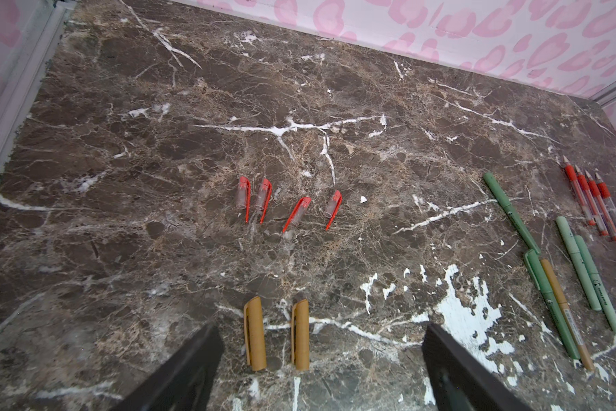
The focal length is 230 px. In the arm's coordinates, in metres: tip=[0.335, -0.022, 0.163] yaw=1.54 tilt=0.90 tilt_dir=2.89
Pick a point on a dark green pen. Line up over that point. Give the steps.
Dark green pen: pixel (503, 200)
Spot straight below the gripper: (276, 323)
Error right in the picture ~ 0.349 m
Error up in the picture ~ 0.160 m
Picture right, in the arm's axes = (cos(yaw), sin(yaw)) = (cos(1.54), sin(1.54)) = (0.031, 1.000)
Picture up, in the arm's axes = (-sin(yaw), cos(yaw)) = (-1.000, 0.031)
Move = error right * picture right + error up * picture up = 0.349 * (0.031, 1.000) + 0.160 * (-1.000, 0.031) = (-0.149, 0.354) m
Goal = tip + move = (0.335, -0.022) + (-0.149, 0.354) = (0.186, 0.332) m
Length of the move = sqrt((-0.149)**2 + 0.354**2) = 0.384 m
Lined up before moving (within 0.02 m)? 0.384 >= 0.02, so no
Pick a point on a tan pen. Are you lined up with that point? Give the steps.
Tan pen: pixel (560, 297)
Spot straight below the gripper: (276, 323)
Error right in the picture ~ 0.396 m
Error up in the picture ~ 0.023 m
Picture right, in the arm's axes = (cos(yaw), sin(yaw)) = (cos(1.54), sin(1.54)) = (0.031, 1.000)
Picture up, in the arm's axes = (-sin(yaw), cos(yaw)) = (-1.000, 0.031)
Move = error right * picture right + error up * picture up = 0.396 * (0.031, 1.000) + 0.023 * (-1.000, 0.031) = (-0.011, 0.397) m
Goal = tip + move = (0.335, -0.022) + (-0.011, 0.397) = (0.324, 0.375) m
Length of the move = sqrt((-0.011)**2 + 0.397**2) = 0.397 m
Lined up (within 0.02 m)? 0.397 >= 0.02, so no
